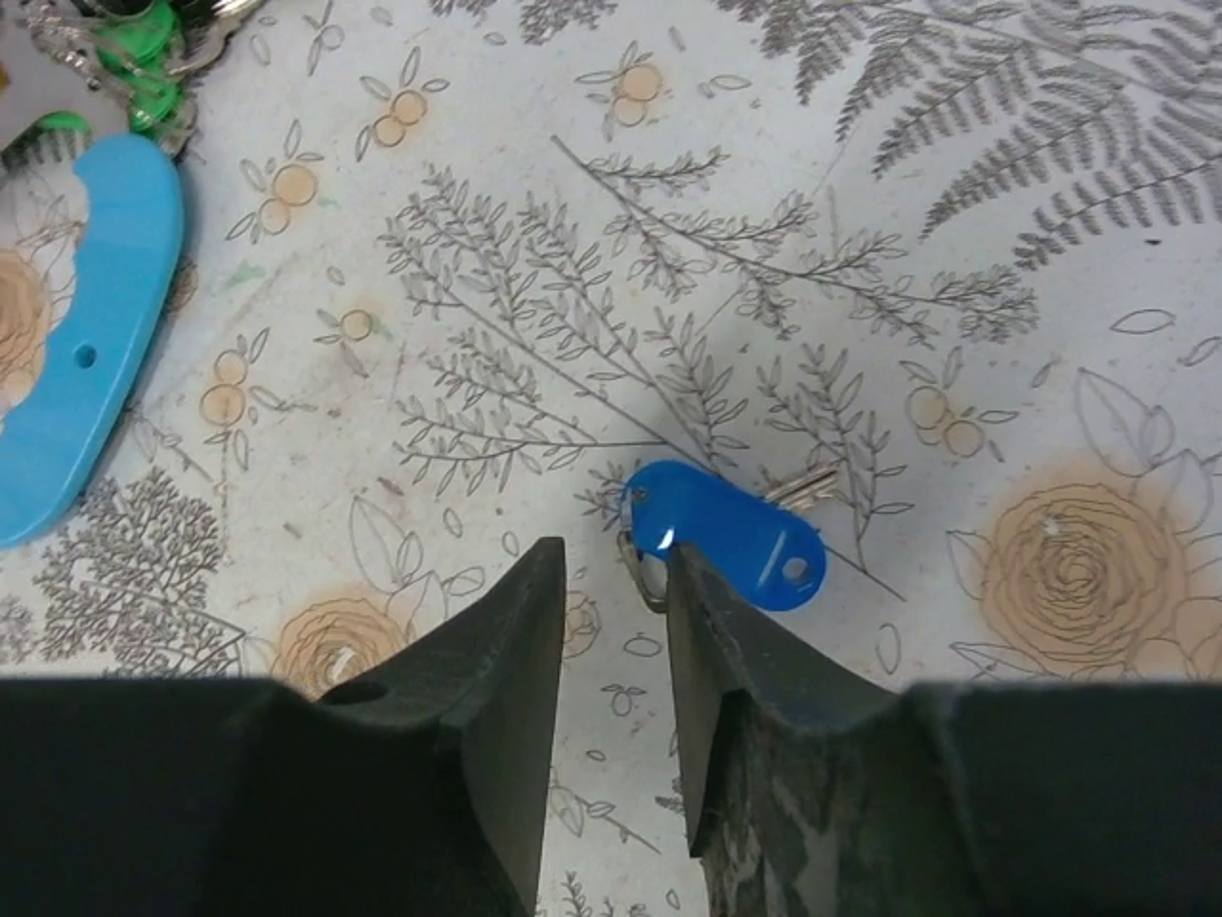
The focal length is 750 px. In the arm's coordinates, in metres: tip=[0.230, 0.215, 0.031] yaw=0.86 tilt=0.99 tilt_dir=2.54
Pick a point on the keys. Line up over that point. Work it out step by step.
Keys: pixel (736, 543)
Spot straight below the gripper: (632, 558)
Offset right in the picture ~ 0.024 m
Offset up in the picture ~ 0.003 m
Picture right, in the arm's axes = (cos(yaw), sin(yaw)) = (cos(0.86), sin(0.86)) = (0.652, 0.758)
Picture up, in the arm's axes = (-sin(yaw), cos(yaw)) = (-0.758, 0.652)
Move = offset right * picture right + offset up * picture up = 0.024 * (0.652, 0.758) + 0.003 * (-0.758, 0.652) = (0.013, 0.020) m
Goal = tip + move = (0.230, 0.215) + (0.013, 0.020) = (0.243, 0.235) m
Distance to move = sqrt(0.013**2 + 0.020**2) = 0.024 m
Lined up before moving (within 0.02 m)? 0.024 >= 0.02, so no
